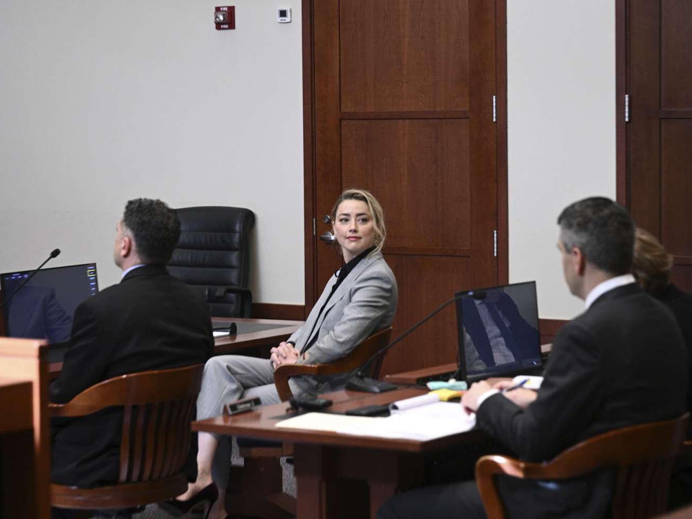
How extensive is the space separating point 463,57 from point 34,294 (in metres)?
4.00

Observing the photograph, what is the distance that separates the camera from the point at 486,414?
4.77 m

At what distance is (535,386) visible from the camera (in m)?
5.71

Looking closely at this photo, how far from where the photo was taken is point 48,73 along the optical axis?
13193mm

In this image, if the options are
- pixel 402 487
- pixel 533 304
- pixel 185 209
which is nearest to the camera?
pixel 402 487

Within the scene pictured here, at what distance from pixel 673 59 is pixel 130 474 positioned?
469 centimetres

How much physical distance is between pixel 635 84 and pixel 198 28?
310cm

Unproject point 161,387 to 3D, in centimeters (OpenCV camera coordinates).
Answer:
(-50, 35, 594)

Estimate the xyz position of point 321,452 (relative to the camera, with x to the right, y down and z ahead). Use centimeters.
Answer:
(-6, 46, 526)

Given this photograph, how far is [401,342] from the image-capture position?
11369 millimetres

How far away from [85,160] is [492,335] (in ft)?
23.6

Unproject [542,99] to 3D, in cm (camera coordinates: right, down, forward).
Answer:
(94, -77, 1051)

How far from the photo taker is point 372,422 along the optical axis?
5089mm

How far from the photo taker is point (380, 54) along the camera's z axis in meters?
11.3

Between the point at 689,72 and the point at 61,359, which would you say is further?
the point at 689,72

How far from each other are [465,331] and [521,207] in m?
4.74

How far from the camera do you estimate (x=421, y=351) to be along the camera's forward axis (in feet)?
37.0

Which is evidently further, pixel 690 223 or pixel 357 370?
pixel 690 223

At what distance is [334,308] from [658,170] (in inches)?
109

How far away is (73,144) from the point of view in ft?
42.9

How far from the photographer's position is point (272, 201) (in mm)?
11975

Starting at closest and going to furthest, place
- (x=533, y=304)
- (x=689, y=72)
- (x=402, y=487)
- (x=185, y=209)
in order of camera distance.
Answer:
(x=402, y=487)
(x=533, y=304)
(x=689, y=72)
(x=185, y=209)

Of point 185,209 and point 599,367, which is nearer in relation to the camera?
point 599,367
